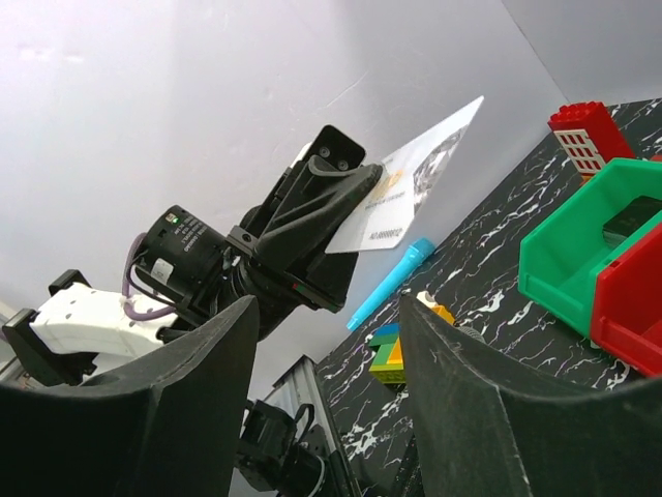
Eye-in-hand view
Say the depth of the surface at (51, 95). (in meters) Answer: It's 0.663m away.
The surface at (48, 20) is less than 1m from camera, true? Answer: Yep
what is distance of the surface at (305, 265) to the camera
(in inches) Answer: The camera is 8.7in from the surface at (305, 265).
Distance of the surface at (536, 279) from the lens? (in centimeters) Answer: Estimated at 46.6cm.
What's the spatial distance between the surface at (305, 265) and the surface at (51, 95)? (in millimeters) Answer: Approximately 685mm.
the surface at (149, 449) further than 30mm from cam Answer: Yep
